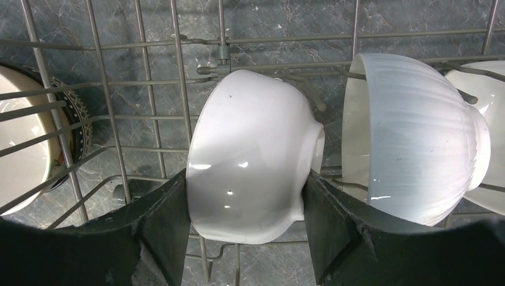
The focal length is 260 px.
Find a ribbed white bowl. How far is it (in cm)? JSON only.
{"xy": [417, 137], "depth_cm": 11.8}
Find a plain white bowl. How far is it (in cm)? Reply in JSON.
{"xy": [250, 154], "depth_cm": 11.9}
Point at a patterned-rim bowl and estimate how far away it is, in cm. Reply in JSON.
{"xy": [24, 170], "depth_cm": 17.5}
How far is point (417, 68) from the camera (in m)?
0.13
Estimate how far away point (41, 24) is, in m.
0.24
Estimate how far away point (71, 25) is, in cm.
23.8
